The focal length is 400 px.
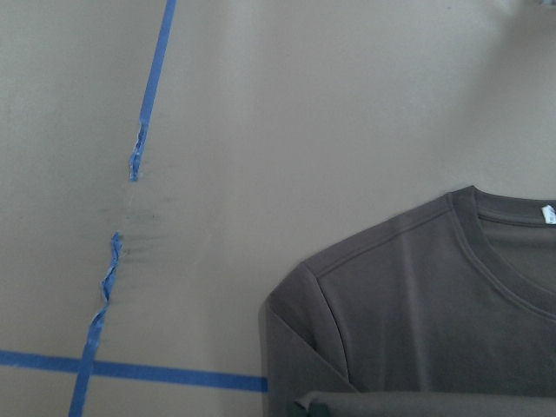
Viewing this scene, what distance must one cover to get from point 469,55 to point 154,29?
30.4 centimetres

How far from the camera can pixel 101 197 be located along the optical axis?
333 mm

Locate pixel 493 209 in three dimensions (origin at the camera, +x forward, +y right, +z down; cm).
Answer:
(33.2, 17.6, -0.1)

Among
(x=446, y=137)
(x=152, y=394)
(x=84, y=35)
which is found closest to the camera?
(x=152, y=394)

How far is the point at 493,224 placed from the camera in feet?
1.07

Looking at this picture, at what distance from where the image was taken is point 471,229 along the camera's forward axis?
0.33 meters

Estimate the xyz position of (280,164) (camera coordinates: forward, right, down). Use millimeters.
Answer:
(345, 1, -39)

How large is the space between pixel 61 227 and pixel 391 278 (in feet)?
0.87

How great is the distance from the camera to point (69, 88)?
1.209 ft

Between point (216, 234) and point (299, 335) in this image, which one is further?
point (216, 234)

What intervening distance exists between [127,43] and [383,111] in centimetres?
25.0

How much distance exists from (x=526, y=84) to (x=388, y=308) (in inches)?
9.90

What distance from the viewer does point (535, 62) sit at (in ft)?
1.26

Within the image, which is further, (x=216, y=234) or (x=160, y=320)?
(x=216, y=234)

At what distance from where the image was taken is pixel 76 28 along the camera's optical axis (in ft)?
1.29

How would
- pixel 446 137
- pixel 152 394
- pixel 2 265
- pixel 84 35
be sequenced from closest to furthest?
pixel 152 394 → pixel 2 265 → pixel 446 137 → pixel 84 35

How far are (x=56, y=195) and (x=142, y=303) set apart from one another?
0.389 feet

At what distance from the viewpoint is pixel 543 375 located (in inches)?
11.39

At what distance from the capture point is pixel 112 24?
0.39 m

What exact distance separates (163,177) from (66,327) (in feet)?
0.45

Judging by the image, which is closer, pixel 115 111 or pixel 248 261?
pixel 248 261

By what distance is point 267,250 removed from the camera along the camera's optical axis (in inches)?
12.57

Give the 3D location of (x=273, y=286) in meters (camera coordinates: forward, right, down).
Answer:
(0.310, -0.004, 0.058)
